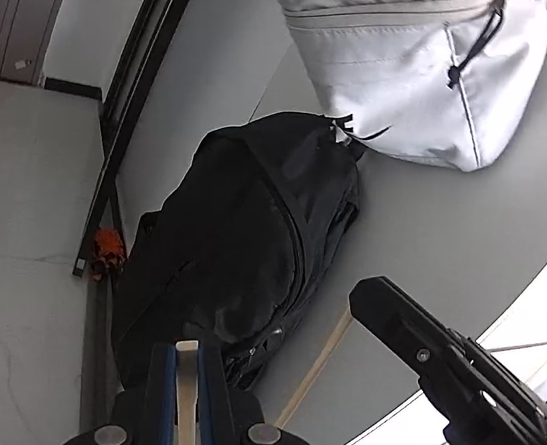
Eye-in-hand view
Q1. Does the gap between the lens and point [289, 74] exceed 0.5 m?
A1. Yes.

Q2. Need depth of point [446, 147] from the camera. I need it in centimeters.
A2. 33.1 cm.

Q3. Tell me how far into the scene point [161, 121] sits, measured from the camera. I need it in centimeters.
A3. 111.8 cm.

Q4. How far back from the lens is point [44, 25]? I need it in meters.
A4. 1.745 m.

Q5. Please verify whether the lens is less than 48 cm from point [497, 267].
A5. Yes.

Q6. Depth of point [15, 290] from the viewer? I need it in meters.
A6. 0.884 m.

